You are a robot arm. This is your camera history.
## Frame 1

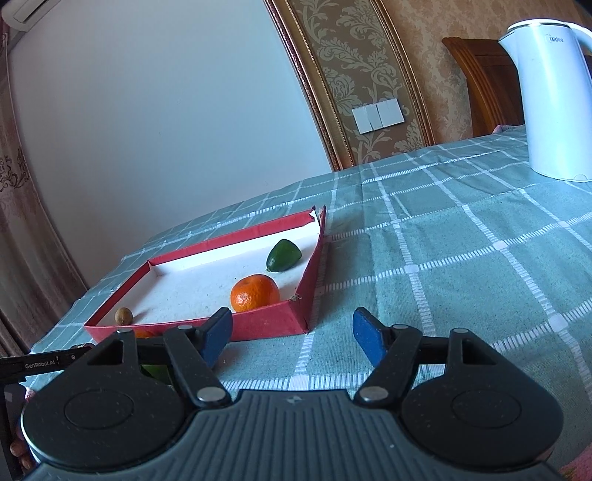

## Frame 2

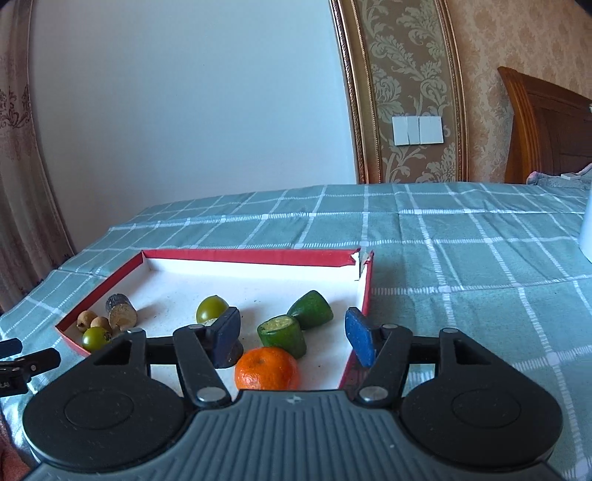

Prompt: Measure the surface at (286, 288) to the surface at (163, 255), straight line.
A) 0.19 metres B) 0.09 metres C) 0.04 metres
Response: A

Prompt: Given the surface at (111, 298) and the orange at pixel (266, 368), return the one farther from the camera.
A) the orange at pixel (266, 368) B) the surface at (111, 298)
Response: B

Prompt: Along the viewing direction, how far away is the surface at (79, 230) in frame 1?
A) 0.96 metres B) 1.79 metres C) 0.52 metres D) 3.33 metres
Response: A

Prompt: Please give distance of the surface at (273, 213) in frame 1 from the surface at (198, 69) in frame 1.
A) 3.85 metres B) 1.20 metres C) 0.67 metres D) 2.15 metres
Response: C

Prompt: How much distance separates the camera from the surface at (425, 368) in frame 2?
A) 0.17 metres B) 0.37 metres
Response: A

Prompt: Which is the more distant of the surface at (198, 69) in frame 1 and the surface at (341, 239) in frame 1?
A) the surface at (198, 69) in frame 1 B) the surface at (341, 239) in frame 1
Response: A

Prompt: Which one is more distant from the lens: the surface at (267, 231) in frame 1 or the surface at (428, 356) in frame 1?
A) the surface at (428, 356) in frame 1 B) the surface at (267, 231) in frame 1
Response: B

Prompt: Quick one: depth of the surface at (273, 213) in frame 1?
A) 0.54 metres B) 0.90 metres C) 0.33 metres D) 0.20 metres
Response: A

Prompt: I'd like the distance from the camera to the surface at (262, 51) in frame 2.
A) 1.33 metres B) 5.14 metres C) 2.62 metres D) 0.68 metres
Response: D

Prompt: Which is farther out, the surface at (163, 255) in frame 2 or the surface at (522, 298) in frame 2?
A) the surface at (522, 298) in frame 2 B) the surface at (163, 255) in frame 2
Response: B

